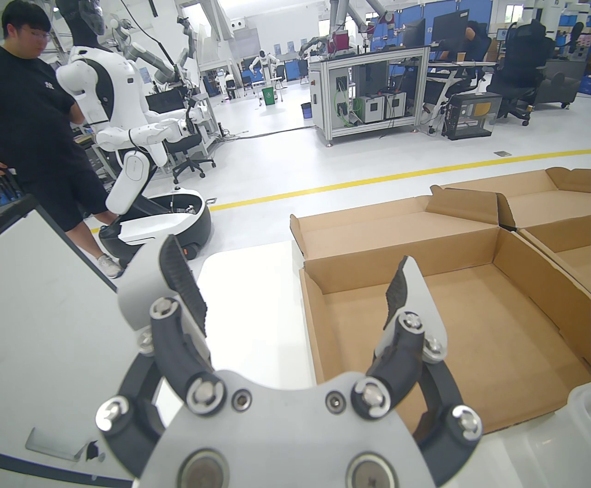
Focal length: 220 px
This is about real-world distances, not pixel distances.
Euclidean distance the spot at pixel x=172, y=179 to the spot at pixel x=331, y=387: 3.30m.
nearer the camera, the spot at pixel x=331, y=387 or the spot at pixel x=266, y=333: The spot at pixel x=331, y=387.
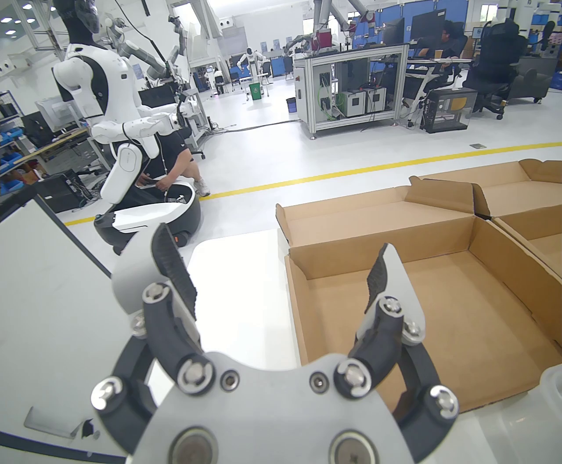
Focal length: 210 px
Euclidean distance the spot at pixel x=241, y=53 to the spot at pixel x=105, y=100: 6.04m.
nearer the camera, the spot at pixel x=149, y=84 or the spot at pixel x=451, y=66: The spot at pixel x=451, y=66.
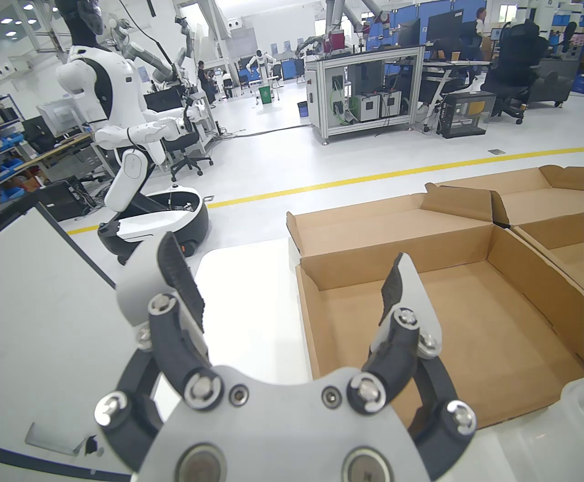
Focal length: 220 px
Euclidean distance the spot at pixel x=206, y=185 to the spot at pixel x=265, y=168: 0.71m.
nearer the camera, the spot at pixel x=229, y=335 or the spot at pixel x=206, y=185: The spot at pixel x=229, y=335.
